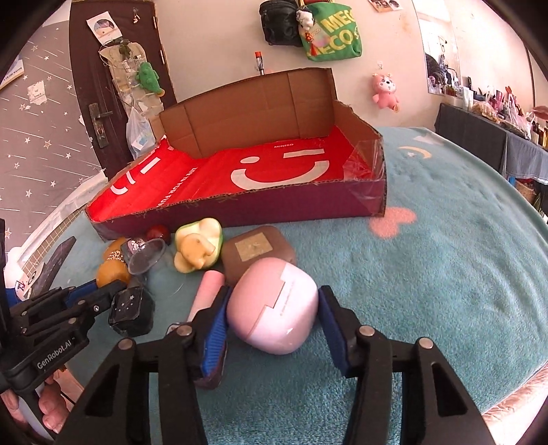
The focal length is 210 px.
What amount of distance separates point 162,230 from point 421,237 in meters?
0.235

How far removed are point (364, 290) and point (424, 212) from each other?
0.352 feet

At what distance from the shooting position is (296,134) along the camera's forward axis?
14.13 inches

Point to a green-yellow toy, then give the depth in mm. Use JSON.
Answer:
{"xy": [199, 250], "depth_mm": 137}

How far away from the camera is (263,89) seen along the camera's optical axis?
30.8cm

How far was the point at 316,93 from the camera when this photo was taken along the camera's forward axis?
0.987ft

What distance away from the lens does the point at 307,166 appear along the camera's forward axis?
0.885ft

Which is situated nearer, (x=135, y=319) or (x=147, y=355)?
(x=147, y=355)

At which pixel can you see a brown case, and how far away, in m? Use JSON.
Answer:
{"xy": [259, 252], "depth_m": 0.140}

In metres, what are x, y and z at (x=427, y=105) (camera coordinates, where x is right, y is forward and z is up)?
(0.994, 0.887, 0.861)

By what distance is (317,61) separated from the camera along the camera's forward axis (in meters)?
0.839

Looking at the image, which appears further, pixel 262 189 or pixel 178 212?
pixel 178 212

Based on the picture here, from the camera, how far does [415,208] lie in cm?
16.4

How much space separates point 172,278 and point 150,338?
5.6 centimetres

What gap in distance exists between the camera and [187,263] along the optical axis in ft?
0.474

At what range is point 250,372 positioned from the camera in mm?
94

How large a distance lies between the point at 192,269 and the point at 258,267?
2.57 inches

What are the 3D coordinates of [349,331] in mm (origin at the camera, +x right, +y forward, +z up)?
(30, 74, -37)

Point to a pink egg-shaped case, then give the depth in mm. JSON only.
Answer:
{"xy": [272, 310], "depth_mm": 94}

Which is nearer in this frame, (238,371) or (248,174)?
(238,371)
